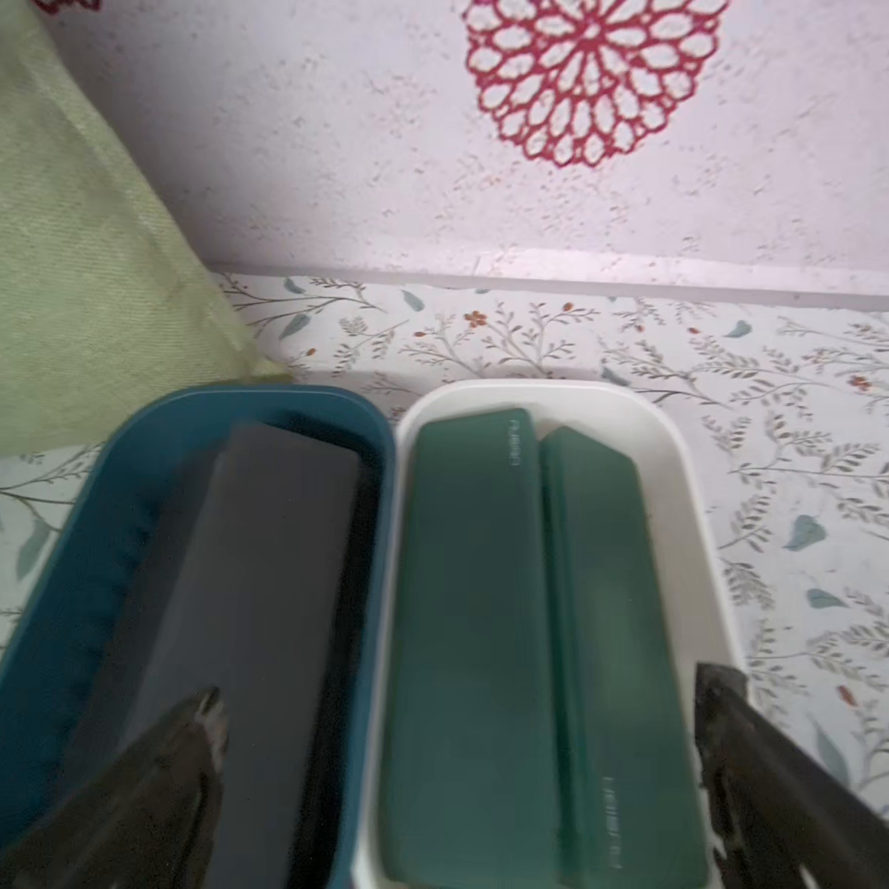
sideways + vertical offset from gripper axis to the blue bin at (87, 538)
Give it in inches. left 8.1 in; down 3.1 in
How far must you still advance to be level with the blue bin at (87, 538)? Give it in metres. 0.154 m
